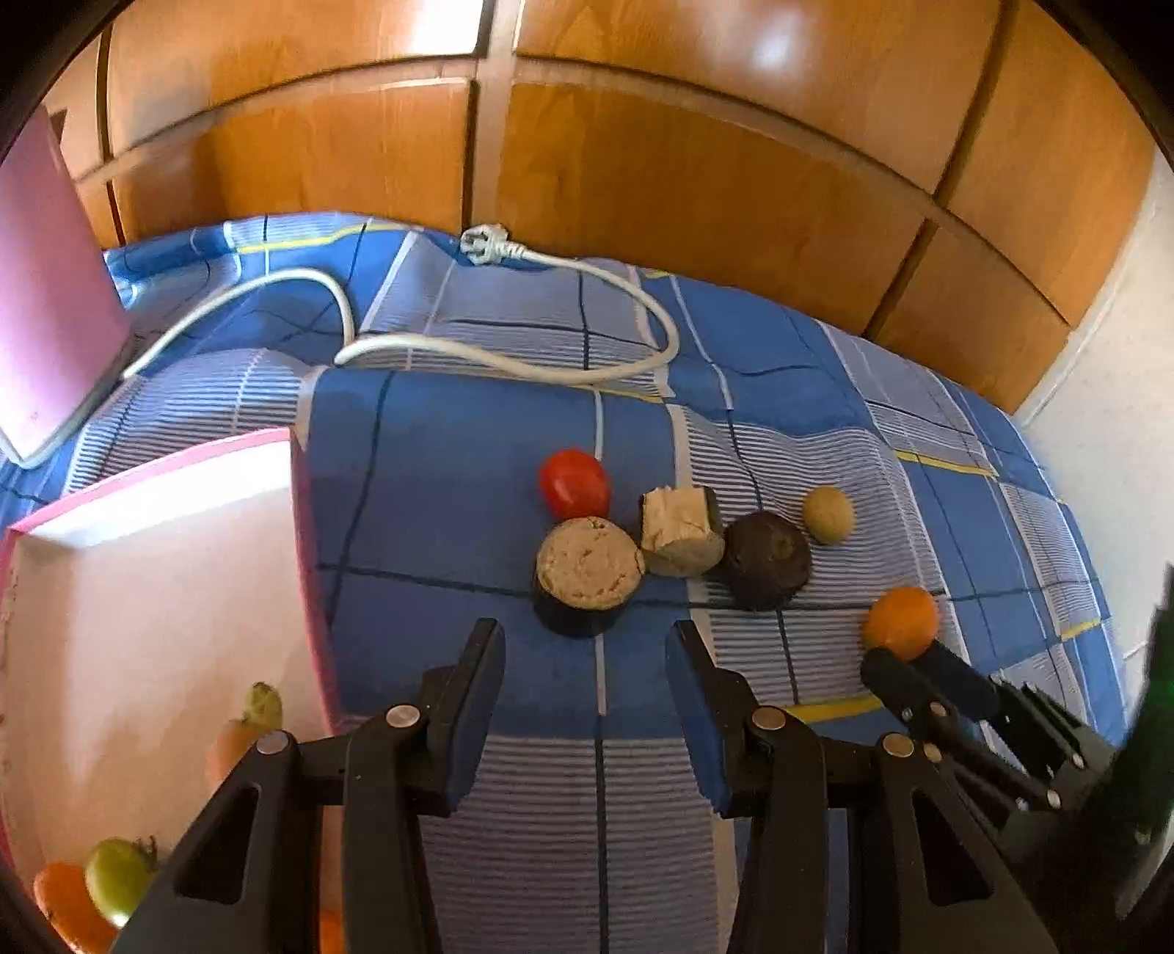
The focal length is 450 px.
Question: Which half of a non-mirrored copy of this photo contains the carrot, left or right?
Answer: left

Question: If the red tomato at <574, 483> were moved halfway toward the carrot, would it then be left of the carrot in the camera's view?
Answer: no

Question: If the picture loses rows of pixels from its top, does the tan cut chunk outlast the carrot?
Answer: no

